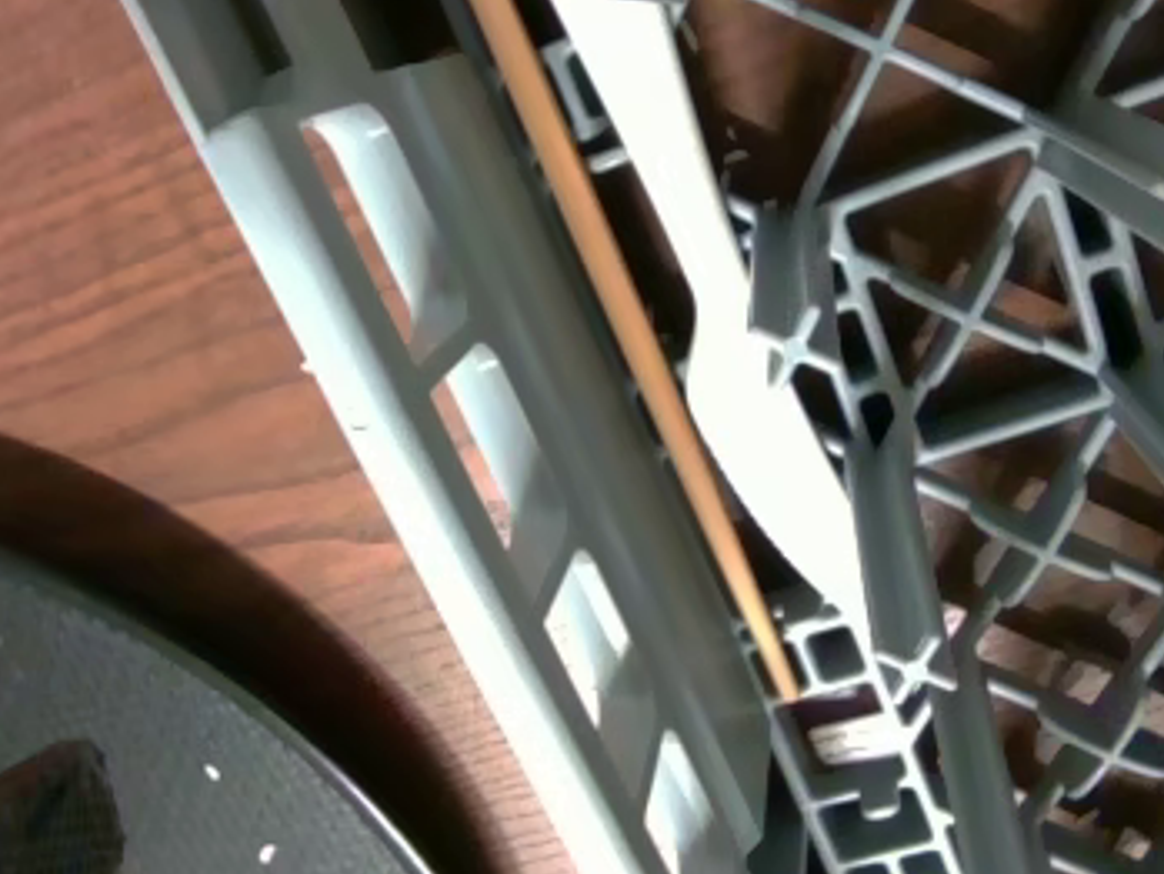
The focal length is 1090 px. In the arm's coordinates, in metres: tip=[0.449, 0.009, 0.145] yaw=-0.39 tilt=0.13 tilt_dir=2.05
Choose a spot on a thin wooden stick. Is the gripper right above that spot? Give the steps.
Thin wooden stick: at (628, 318)
Going straight down, the gripper lands at: (736, 399)
Offset right in the image ≈ -0.022 m
Offset up in the image ≈ 0.015 m
Image right, in the arm's axes = (cos(yaw), sin(yaw)) = (cos(-0.39), sin(-0.39)) = (0.925, -0.380)
Image up, in the arm's axes = (-sin(yaw), cos(yaw)) = (0.380, 0.925)
Move = offset right · image right + offset up · image up = -0.022 · (0.925, -0.380) + 0.015 · (0.380, 0.925) = (-0.015, 0.022) m
Goal = tip + move = (0.449, 0.009) + (-0.015, 0.022) = (0.434, 0.031) m
Distance to move = √((-0.015)² + 0.022²) = 0.027 m
Lined up (within 0.02 m)? 0.027 ≥ 0.02, so no
